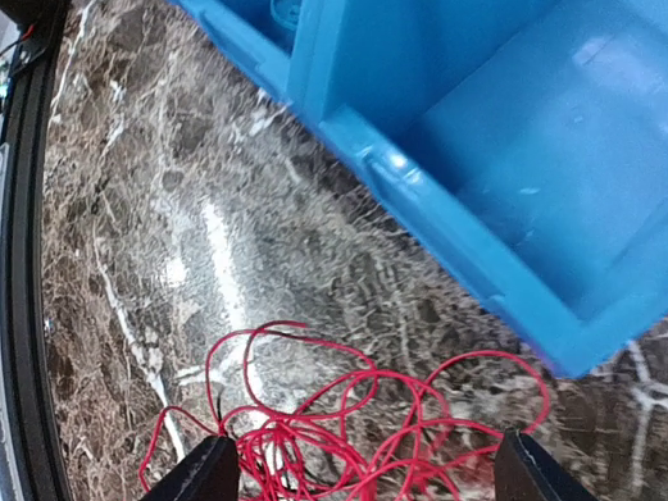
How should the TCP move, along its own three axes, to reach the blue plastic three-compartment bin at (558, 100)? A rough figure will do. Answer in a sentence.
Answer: Along the gripper's own axes, the blue plastic three-compartment bin at (558, 100) is offset from the fingertips by 0.10 metres right, 0.06 metres up and 0.17 metres forward.
